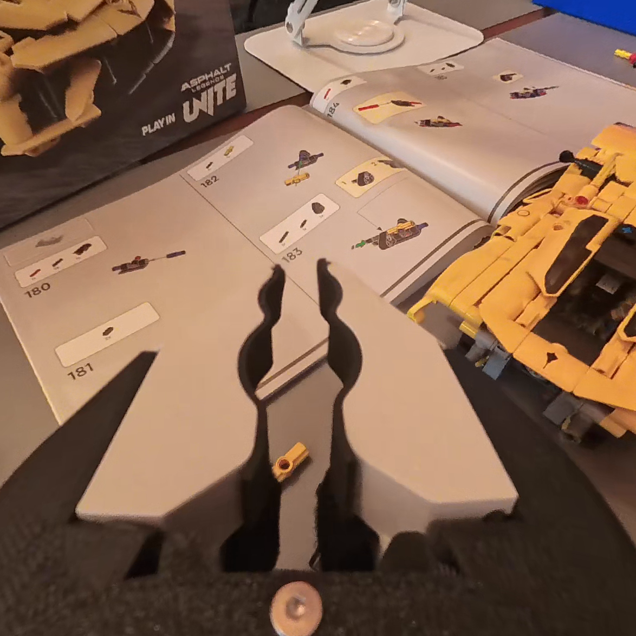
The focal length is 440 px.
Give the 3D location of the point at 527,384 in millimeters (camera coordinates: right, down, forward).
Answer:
(105, 33, 224)

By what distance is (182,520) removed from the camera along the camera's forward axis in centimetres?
6.4

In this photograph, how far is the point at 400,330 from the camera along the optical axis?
102 millimetres

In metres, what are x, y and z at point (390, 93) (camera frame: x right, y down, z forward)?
(0.059, -0.185, 0.356)

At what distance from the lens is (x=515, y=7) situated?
1.725 feet

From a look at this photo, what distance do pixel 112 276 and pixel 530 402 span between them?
0.795 feet

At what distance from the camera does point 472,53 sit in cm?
44.8

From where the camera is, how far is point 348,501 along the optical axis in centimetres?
7.6

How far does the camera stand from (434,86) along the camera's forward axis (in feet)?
1.258

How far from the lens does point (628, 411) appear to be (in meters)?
0.165

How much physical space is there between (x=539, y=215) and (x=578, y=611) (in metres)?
0.214

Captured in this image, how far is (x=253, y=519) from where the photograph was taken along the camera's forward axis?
0.600 feet

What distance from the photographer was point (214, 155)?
0.326 meters

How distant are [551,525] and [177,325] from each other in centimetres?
21.0

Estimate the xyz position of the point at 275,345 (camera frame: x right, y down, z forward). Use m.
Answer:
(-0.023, 0.014, 0.233)
